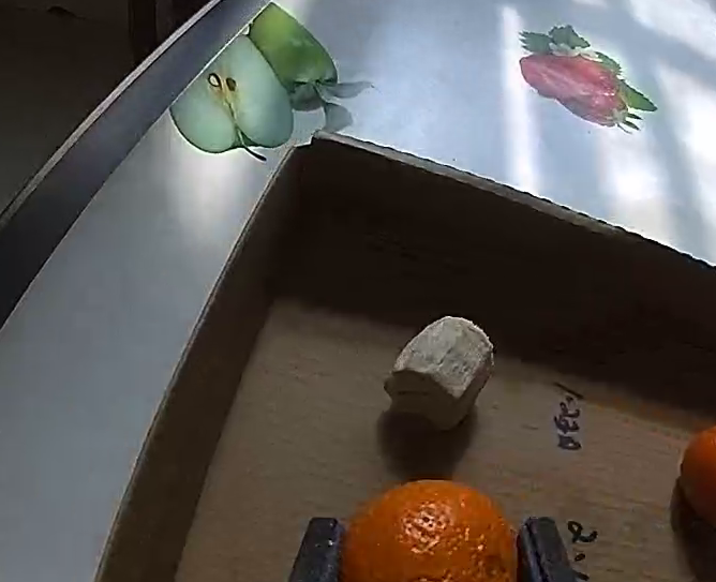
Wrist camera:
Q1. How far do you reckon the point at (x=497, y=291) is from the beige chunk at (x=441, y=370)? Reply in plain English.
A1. Straight line: 5.7 cm.

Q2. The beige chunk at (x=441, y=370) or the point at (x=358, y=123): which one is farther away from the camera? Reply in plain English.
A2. The point at (x=358, y=123) is the farther one.

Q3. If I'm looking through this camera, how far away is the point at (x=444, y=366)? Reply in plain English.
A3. The point at (x=444, y=366) sits about 17.0 cm away.

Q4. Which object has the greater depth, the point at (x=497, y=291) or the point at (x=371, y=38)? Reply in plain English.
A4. The point at (x=371, y=38) is further away.

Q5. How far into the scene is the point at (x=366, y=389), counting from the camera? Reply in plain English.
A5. 18.9 cm.

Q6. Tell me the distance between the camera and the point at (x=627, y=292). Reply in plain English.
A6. Approximately 20.5 cm.

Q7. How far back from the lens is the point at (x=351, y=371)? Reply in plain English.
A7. It's 19.3 cm away.

